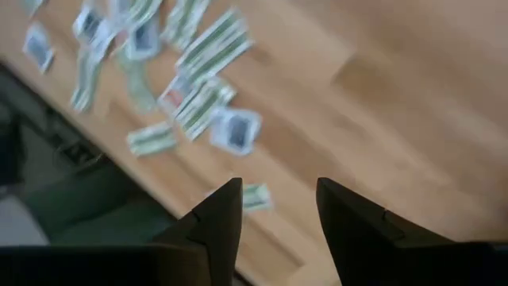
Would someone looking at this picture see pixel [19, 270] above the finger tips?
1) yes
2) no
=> 2
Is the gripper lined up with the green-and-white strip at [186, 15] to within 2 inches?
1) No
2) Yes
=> 1
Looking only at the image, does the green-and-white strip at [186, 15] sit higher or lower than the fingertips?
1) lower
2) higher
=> 2
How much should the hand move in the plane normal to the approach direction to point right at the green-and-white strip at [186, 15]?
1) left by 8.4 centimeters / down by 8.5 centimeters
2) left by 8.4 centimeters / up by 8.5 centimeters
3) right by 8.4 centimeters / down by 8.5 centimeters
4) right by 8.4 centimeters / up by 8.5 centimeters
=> 2
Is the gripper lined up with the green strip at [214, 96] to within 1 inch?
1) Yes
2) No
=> 2
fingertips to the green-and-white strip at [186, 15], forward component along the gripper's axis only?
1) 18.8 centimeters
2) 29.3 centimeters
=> 1
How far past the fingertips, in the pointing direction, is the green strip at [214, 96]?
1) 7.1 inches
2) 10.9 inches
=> 1
